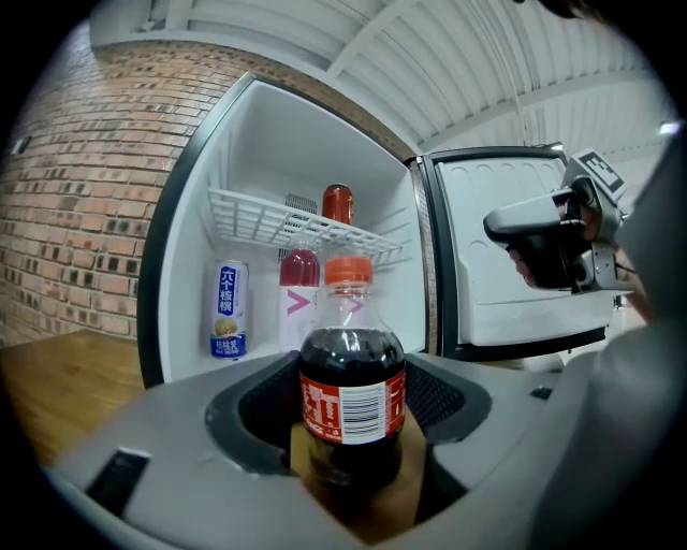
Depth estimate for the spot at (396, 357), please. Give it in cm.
The spot at (396, 357) is at a depth of 9.3cm.

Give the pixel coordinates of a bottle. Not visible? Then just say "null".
(352, 391)

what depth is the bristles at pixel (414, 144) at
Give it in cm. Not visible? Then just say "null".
null

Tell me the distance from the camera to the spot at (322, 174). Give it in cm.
The camera is separated from the spot at (322, 174) by 36.8cm.

